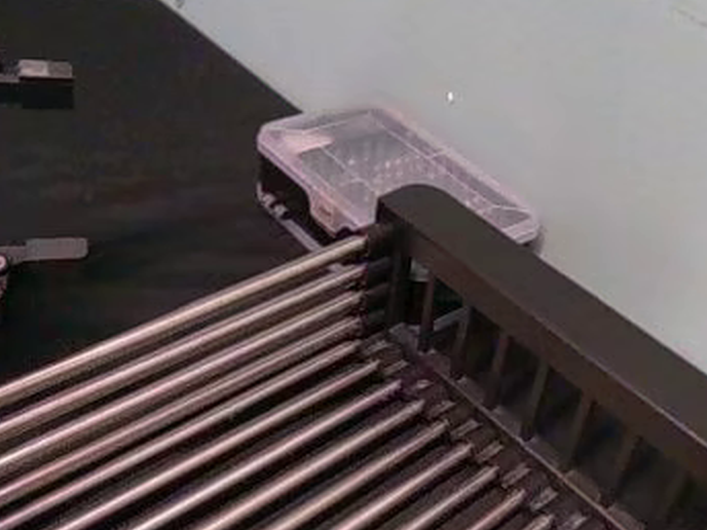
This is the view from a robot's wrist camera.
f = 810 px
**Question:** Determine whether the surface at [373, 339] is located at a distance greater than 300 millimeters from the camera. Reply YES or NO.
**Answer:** YES

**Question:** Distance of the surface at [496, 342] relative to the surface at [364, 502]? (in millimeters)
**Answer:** approximately 91 millimeters

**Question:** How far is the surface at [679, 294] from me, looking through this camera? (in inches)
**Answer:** approximately 14.8 inches

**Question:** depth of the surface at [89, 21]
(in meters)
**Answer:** approximately 0.721 meters

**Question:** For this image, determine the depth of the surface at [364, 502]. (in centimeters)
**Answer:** approximately 33.6 centimeters

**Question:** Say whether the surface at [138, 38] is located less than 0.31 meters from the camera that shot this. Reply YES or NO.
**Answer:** NO

